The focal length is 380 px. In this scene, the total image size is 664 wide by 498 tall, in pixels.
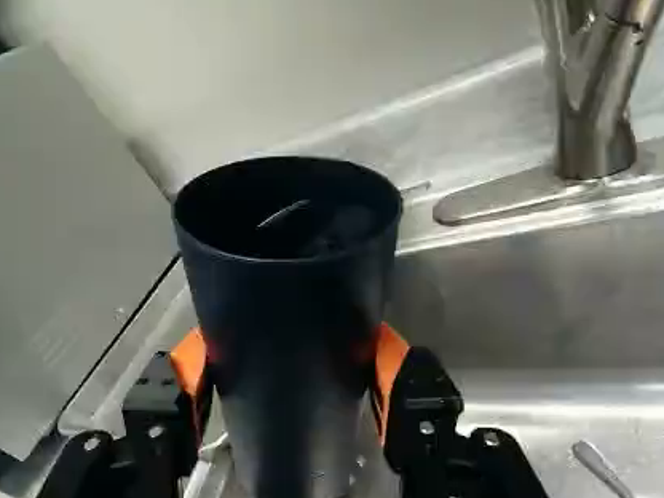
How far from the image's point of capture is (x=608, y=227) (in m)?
0.32

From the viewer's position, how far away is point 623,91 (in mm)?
273

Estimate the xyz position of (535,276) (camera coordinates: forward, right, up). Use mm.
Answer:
(363, 179, -26)

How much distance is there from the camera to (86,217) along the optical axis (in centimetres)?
40.7

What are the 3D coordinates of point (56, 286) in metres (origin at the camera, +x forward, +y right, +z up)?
(0.365, -0.286, -0.039)

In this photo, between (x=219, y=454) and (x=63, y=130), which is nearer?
(x=219, y=454)

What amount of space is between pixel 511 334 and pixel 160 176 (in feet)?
1.74

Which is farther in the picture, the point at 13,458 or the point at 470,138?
the point at 470,138

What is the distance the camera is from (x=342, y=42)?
16.68 inches

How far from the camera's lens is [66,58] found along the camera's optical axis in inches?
19.35

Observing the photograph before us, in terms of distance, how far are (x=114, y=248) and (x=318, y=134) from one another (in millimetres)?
283

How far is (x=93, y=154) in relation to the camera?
17.00 inches

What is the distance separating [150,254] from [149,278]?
0.03m

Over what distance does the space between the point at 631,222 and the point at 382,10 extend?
0.29m

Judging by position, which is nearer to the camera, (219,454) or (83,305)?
(219,454)

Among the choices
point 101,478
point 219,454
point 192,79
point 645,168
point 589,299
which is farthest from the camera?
point 192,79

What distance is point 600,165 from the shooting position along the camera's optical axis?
32.2 cm

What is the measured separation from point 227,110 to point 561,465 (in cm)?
53.8

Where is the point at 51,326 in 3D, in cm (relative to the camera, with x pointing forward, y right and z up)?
(35.4, -28.4, -7.8)

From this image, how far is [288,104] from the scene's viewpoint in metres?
0.48

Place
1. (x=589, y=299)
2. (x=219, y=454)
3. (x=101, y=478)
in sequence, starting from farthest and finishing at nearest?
(x=589, y=299), (x=219, y=454), (x=101, y=478)

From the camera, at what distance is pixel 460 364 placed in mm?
437

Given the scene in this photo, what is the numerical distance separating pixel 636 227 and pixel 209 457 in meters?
0.37
